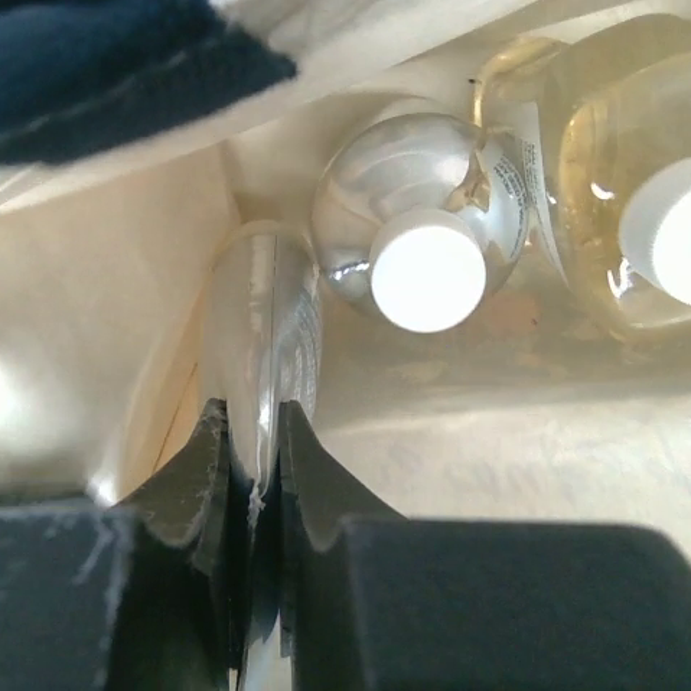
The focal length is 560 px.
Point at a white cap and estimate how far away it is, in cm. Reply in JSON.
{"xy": [672, 215], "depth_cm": 12.0}
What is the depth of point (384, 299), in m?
0.155
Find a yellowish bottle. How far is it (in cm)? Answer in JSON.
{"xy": [612, 114], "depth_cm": 14.1}
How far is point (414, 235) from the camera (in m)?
0.146
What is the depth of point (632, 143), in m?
0.139
